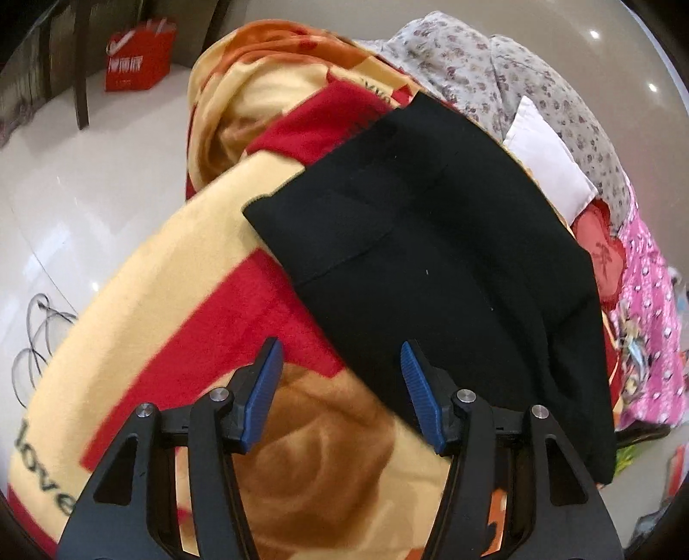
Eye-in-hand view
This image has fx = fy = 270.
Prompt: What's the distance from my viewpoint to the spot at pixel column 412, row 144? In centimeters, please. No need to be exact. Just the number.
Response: 19

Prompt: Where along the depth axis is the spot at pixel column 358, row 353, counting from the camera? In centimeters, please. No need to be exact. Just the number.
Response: 13

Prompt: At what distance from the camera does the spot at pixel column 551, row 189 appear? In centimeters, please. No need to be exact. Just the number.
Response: 53

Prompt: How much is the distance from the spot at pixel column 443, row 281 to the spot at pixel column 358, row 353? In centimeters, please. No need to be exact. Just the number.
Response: 9

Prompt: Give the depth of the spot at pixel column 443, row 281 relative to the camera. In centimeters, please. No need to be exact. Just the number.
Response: 18

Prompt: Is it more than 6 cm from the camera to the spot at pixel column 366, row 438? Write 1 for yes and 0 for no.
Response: 1

